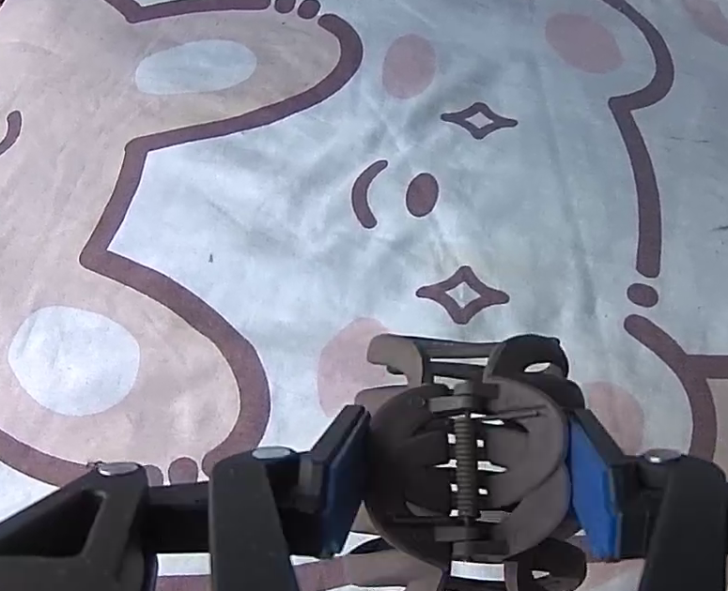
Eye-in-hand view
How far away from the viewer does the spot at 176,457 sit (mm)? Leave out the unit. -> 262
How far is it from the spot at 699,7 over to the spot at 26,537 (mm)? Leave out the unit. -> 466
How far away from the viewer does the spot at 26,537 sit (mm)? Leave out the unit. -> 81
